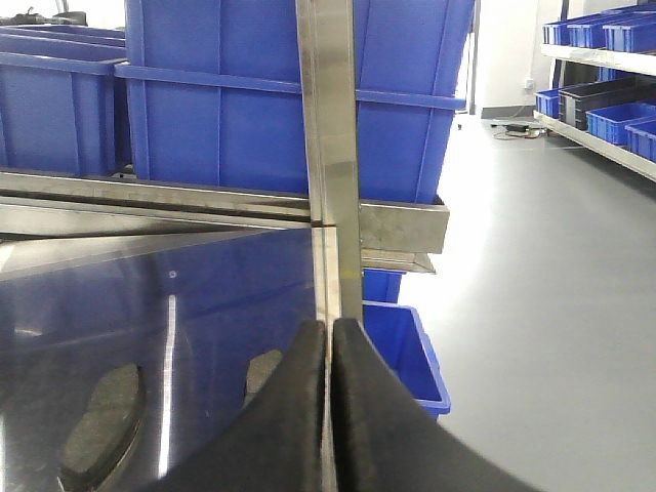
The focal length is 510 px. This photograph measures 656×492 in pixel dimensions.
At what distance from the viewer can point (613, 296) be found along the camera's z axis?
2143mm

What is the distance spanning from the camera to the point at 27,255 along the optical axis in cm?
61.8

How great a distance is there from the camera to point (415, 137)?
2.406 ft

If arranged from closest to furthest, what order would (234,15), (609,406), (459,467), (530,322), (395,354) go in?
(459,467)
(234,15)
(395,354)
(609,406)
(530,322)

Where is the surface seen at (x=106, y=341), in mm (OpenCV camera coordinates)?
(-193, 96, 440)

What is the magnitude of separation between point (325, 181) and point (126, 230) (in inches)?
11.04

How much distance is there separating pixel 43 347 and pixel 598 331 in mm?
1959

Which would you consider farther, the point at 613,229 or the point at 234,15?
the point at 613,229

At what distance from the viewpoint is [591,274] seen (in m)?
2.314

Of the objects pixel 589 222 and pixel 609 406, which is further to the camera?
pixel 589 222

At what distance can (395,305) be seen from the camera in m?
1.325

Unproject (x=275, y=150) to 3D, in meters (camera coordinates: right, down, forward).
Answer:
(-0.079, -0.115, 0.725)

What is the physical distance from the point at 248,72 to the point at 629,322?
1.887 m

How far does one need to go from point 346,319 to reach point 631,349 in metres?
2.051

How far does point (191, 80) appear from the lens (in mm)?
678

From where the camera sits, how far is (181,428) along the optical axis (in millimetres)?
340

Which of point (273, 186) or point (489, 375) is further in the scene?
point (489, 375)

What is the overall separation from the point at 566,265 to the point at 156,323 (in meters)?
2.300

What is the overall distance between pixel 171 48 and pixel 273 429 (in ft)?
2.262

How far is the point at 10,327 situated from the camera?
466 millimetres

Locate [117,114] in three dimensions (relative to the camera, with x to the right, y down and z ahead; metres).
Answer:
(-0.309, -0.168, 0.739)

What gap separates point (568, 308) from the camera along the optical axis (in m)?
2.074

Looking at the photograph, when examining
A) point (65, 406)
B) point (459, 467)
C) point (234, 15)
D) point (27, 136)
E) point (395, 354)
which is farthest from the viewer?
point (395, 354)
